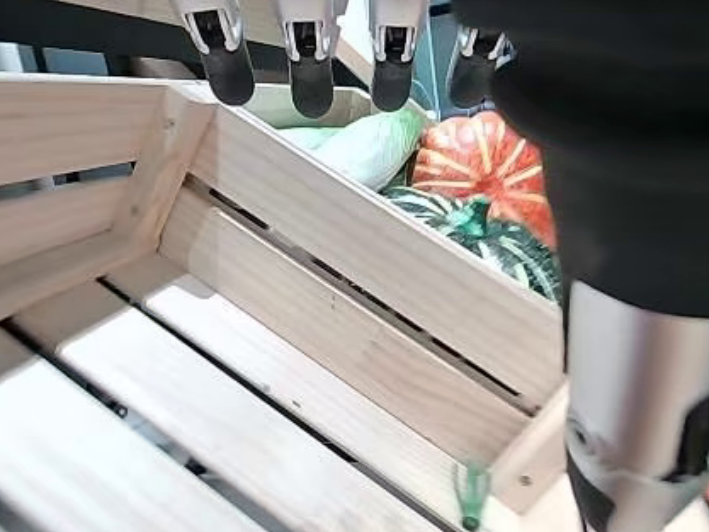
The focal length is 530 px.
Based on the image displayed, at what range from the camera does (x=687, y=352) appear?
62 mm

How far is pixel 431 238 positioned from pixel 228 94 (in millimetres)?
231

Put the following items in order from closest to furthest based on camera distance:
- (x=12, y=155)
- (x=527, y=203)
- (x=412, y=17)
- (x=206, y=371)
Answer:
1. (x=412, y=17)
2. (x=12, y=155)
3. (x=206, y=371)
4. (x=527, y=203)

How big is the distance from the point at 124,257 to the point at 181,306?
0.053 meters

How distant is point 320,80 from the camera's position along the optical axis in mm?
180

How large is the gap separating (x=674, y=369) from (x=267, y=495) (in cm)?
27.3

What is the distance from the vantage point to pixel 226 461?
11.88 inches

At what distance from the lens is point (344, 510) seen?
31.6 cm

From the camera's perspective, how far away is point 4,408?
260 mm

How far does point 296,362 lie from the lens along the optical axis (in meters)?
0.411

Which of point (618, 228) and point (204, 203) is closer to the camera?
point (618, 228)

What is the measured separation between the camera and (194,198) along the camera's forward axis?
16.51 inches

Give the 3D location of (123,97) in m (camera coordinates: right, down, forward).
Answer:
(-0.142, -0.103, 0.325)

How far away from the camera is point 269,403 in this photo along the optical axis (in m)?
0.360

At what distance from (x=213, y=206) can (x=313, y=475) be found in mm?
215

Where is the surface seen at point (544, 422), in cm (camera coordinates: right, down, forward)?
(13.1, 10.7, 37.1)

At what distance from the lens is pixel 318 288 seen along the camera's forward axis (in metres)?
0.413

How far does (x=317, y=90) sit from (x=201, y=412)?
218 mm

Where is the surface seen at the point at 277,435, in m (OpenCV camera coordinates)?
(-0.048, 0.107, 0.339)

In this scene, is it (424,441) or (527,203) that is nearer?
(424,441)

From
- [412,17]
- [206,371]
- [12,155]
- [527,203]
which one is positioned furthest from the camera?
[527,203]

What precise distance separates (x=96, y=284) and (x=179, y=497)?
164 mm
